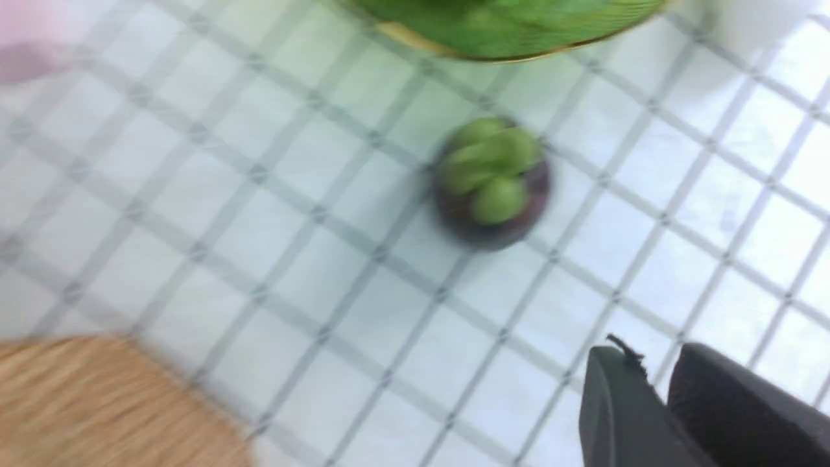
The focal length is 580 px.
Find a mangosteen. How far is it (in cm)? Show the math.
Position in the image: (491, 182)
Edge pixels: (455, 234), (528, 131)
Size in the image = √((528 − 455)² + (234 − 131)²) = 126 px
Real size ≈ 5.9 cm
Distance from the camera = focal length × real size / size in the image = 580 × 5.9 / 126 = 27.2 cm
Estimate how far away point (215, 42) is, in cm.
33.8
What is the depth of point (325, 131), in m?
0.327
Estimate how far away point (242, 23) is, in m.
0.341
